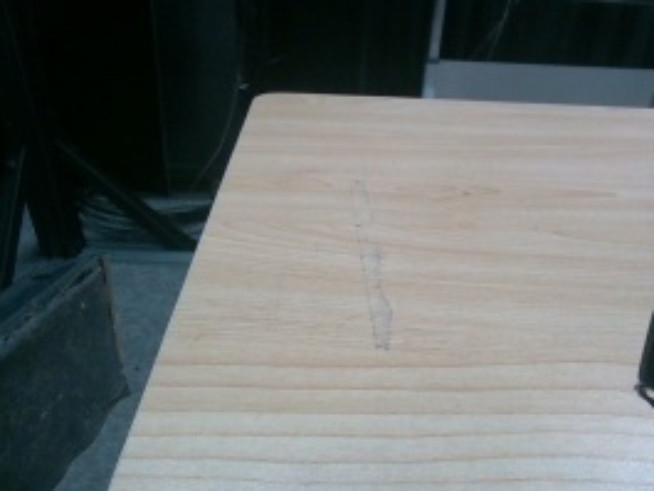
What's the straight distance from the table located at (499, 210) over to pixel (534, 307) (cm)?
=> 8.5 cm.
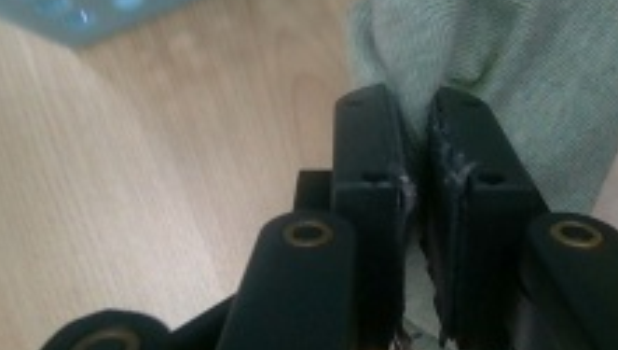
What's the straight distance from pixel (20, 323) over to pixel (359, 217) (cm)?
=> 14.3 cm.
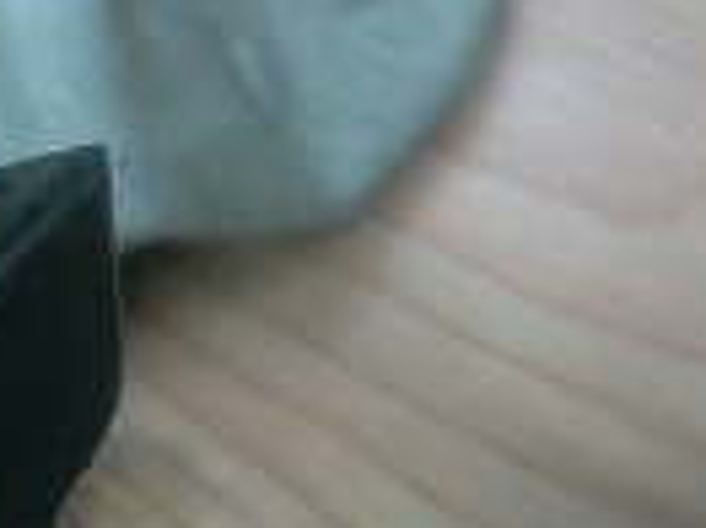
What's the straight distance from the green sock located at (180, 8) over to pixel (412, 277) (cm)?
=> 4.7 cm.
